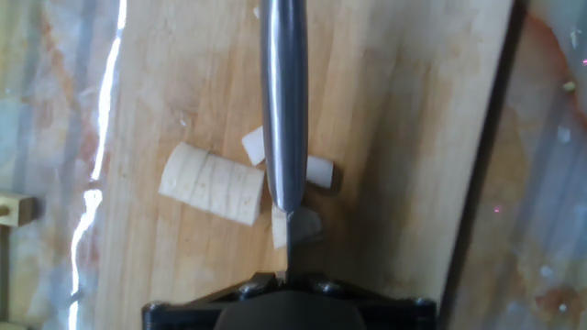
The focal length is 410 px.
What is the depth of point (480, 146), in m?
0.266
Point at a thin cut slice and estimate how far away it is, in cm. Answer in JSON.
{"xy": [225, 165], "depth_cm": 26.5}
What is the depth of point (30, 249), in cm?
32.4
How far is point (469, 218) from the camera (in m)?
0.274
